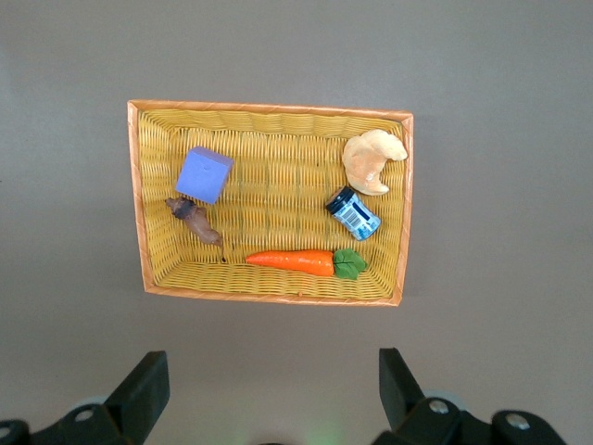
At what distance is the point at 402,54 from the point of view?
1.716 feet

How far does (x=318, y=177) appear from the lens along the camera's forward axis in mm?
557

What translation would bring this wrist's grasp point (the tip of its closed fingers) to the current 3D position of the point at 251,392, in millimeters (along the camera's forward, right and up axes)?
(477, -74, -243)

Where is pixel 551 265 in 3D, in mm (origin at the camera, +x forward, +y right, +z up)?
(581, 414, -68)

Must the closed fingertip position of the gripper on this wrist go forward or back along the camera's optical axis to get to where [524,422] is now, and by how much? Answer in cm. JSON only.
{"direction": "back", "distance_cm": 7.0}

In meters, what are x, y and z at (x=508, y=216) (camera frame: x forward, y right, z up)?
(0.567, 0.333, 0.012)

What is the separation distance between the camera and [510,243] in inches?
22.65

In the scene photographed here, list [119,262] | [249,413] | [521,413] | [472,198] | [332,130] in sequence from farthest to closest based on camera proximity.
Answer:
[249,413] → [119,262] → [472,198] → [332,130] → [521,413]

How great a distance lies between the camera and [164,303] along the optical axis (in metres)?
0.612

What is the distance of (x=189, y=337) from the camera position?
62.3 centimetres

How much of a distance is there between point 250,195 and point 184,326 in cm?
26.0

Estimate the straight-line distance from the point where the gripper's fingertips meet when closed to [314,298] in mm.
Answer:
381

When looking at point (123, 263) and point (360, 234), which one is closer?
point (360, 234)

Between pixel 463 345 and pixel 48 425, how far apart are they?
2.530 ft

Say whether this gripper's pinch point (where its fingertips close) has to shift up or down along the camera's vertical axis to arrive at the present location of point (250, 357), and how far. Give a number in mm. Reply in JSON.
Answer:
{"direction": "down", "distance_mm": 174}

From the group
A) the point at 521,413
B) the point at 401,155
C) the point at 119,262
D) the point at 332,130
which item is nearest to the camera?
the point at 521,413

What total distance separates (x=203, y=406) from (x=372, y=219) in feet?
1.499

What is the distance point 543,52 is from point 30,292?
905 mm

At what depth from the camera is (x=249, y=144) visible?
1.802 ft

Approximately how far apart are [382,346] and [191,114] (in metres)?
0.481

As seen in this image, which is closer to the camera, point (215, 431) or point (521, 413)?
point (521, 413)

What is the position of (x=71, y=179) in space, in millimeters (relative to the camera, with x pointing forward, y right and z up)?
(574, -367, 72)

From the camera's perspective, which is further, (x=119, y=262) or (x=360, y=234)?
(x=119, y=262)

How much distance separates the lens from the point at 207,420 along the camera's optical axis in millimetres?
655

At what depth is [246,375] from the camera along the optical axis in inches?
24.96

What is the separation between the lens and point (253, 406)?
64.6cm

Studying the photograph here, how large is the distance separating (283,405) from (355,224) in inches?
14.29
